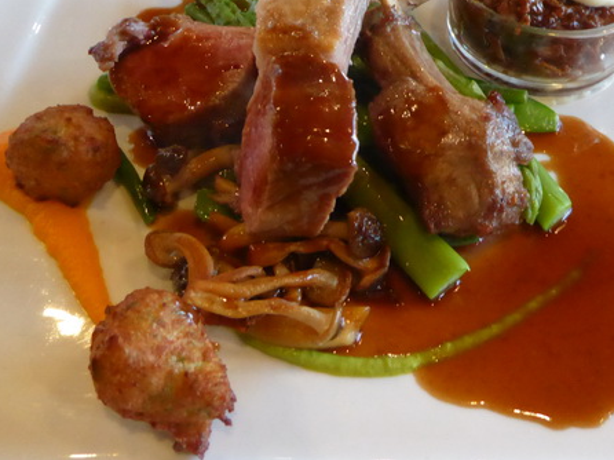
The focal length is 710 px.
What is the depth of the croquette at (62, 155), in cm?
21.4
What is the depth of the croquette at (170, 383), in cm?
17.7
